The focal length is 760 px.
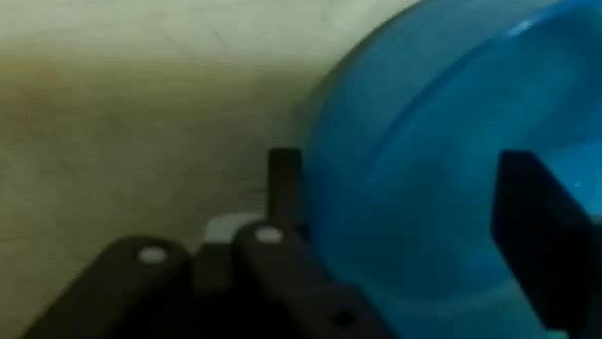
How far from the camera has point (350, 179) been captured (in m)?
0.143

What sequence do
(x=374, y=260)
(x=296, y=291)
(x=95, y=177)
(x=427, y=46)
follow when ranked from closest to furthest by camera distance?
(x=296, y=291) < (x=427, y=46) < (x=95, y=177) < (x=374, y=260)

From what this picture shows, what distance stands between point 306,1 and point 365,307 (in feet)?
0.263

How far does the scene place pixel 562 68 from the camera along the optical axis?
182mm

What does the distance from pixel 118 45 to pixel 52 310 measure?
2.63 inches

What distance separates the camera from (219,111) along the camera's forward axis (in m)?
0.168

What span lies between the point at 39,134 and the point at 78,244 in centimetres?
2.9

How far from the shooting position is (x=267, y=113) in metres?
0.172

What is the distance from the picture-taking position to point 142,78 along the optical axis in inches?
6.27

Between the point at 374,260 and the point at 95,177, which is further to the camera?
the point at 374,260

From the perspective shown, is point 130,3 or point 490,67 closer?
point 130,3

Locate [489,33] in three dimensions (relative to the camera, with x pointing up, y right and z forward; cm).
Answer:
(2.4, 3.3, 13.4)

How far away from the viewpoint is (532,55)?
179mm

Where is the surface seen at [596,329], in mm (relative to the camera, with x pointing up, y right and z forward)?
(-23, 42, 113)

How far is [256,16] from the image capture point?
159mm

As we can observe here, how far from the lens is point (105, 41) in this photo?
0.153 m

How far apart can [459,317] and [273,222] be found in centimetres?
9.5

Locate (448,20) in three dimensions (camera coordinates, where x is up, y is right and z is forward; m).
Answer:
(0.029, 0.029, 0.149)

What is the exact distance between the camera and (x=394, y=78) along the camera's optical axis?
147 mm

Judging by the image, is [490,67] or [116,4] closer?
[116,4]

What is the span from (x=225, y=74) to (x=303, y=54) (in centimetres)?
1.8

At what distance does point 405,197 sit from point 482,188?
2.1 centimetres

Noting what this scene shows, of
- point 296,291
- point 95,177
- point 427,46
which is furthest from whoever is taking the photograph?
point 95,177
